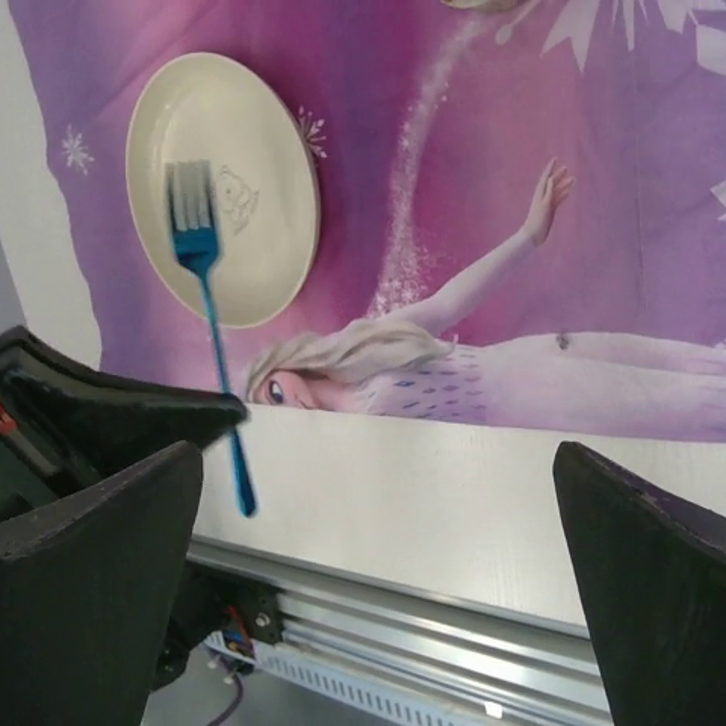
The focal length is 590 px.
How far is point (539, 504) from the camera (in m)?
0.406
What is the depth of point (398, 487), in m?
0.468
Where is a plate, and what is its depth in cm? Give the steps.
Location: (265, 152)
Edge pixels: (195, 54), (250, 325)
Apparent size = √((250 - 195)² + (325 - 54)²) = 277 px
Real size ≈ 19.9 cm
Depth = focal length · real size / apparent size = 590 · 19.9 / 277 = 42.4 cm
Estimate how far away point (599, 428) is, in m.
0.363
